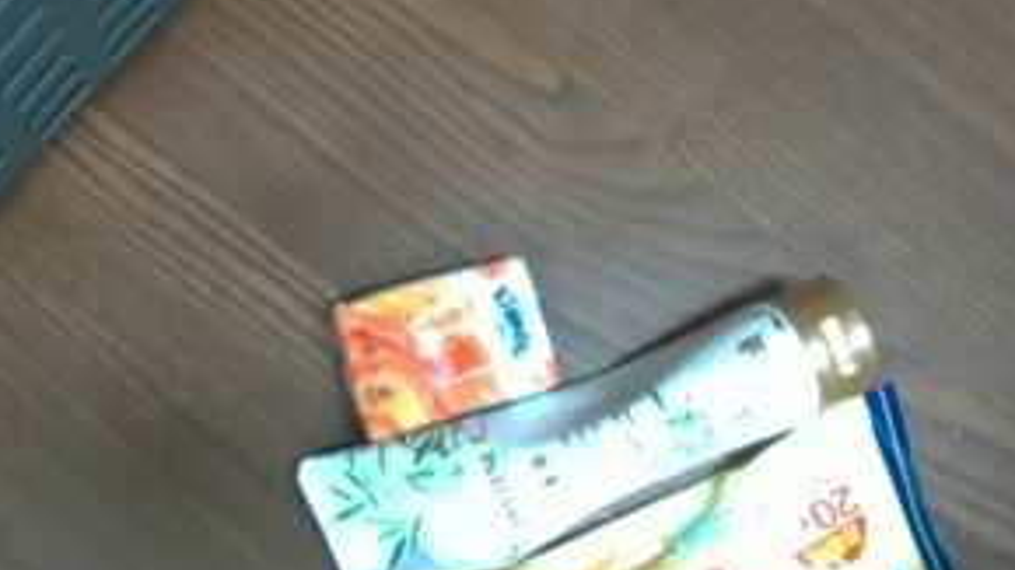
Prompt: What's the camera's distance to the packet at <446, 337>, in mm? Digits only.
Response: 417

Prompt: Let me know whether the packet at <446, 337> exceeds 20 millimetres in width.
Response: yep

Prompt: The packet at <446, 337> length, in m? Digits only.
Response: 0.073

